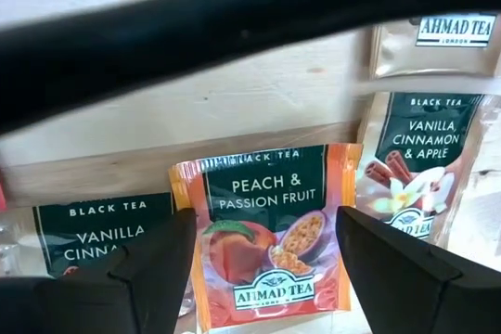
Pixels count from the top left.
Aligning the claw with the orange-red peach sachet at (265, 231) in the end effector's frame takes 1 mm left and 4 mm down.
In camera coordinates, the orange-red peach sachet at (265, 231) has a depth of 111 mm.
